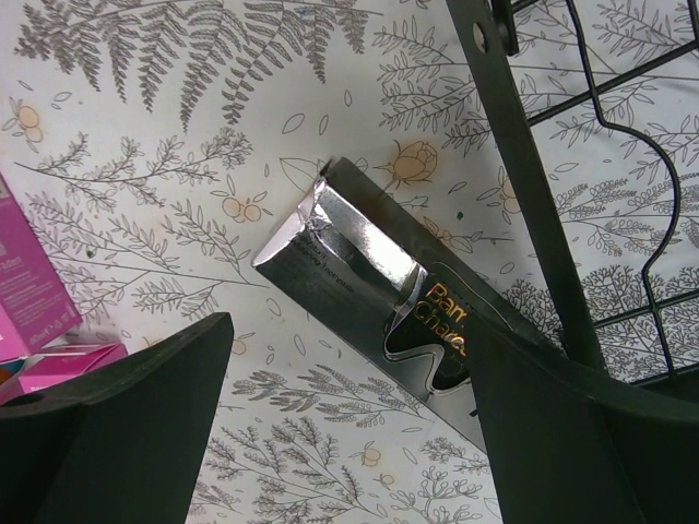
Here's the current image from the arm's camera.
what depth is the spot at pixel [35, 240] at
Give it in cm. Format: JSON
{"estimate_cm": 22.1}
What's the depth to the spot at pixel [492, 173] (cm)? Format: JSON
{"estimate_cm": 18.4}
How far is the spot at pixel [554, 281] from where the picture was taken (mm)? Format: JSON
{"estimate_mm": 149}
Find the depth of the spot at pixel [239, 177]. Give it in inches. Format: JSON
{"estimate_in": 7.8}
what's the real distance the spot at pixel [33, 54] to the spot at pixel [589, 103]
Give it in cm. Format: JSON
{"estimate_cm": 24.0}
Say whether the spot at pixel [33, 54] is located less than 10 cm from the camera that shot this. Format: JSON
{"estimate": false}
